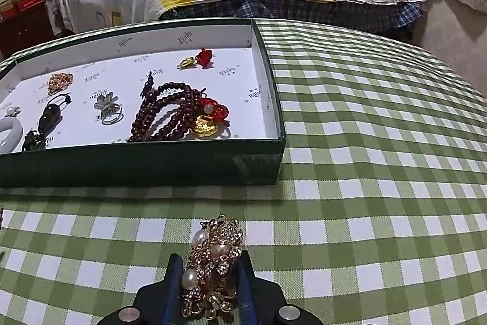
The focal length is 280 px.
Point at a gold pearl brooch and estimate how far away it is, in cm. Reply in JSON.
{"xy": [212, 270], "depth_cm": 11.3}
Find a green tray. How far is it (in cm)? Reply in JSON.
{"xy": [98, 171], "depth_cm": 15.2}
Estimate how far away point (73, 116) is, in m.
0.22
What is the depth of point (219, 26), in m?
0.26
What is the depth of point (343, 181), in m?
0.15
